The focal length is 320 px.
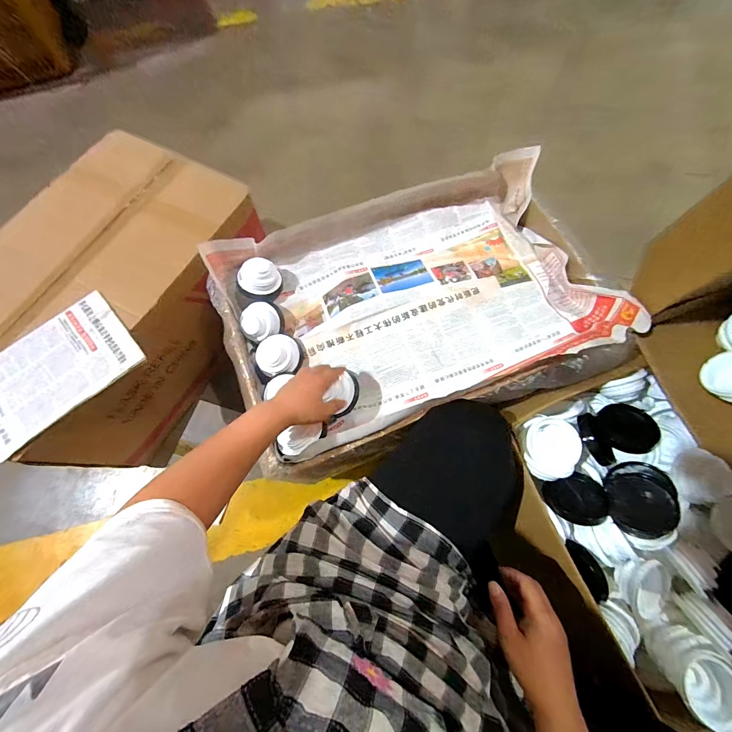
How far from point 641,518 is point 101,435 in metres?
0.97

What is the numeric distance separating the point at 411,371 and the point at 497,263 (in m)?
0.31

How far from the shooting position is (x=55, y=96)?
126.5cm

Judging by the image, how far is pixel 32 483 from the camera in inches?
32.31

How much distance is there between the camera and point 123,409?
67.2 cm

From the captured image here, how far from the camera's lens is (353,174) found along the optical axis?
122.3 cm

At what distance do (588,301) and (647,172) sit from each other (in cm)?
119.8

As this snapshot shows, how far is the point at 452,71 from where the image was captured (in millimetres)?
1341

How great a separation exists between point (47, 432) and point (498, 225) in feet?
3.06

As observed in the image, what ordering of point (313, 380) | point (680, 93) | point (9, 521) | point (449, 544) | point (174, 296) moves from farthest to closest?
point (680, 93) > point (9, 521) > point (174, 296) > point (313, 380) > point (449, 544)

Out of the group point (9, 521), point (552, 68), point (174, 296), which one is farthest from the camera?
point (552, 68)

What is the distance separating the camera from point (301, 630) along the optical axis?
26.8 cm

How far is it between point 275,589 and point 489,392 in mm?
417

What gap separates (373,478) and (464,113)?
1.42 m

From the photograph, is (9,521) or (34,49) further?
(34,49)

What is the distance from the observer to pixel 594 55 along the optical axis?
4.315 feet

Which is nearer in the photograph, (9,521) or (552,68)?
(9,521)

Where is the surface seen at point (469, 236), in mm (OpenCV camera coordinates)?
(226, -284, 707)

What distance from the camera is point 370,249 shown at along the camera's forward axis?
686mm

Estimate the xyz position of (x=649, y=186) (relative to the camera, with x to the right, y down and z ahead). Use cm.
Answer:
(115.7, -73.1, 131.8)

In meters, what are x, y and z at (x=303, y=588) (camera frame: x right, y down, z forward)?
(-0.073, 0.262, 0.380)

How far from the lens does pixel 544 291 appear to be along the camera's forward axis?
66.4cm

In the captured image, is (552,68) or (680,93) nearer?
(680,93)
